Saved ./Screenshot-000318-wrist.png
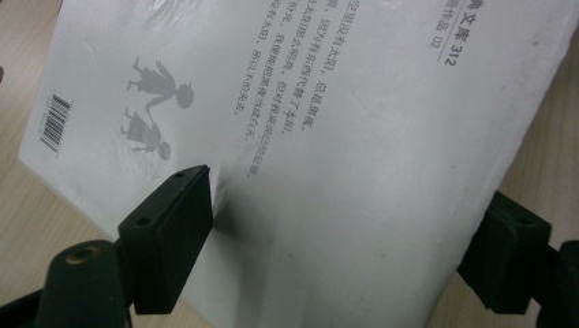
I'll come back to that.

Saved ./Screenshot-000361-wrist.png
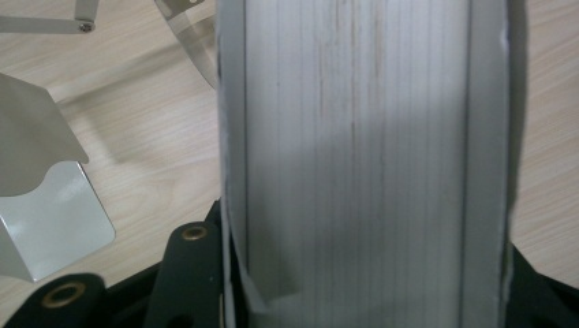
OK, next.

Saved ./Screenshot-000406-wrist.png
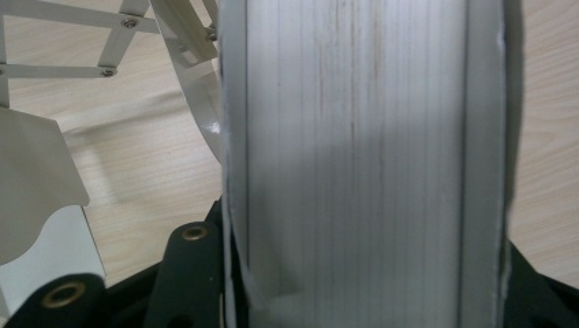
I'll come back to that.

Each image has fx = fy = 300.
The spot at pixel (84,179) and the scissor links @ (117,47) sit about 13.7 cm from each other.
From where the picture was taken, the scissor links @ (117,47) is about 18.8 cm away.
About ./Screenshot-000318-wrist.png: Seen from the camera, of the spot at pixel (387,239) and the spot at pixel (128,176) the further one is the spot at pixel (128,176).
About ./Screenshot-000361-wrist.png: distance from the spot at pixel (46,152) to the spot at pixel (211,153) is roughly 12.2 cm
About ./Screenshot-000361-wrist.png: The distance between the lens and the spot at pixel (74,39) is 27.5 cm.
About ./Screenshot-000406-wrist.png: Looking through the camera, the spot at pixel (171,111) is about 26.8 cm away.
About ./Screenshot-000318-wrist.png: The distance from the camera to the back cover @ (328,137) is 7.7 cm.
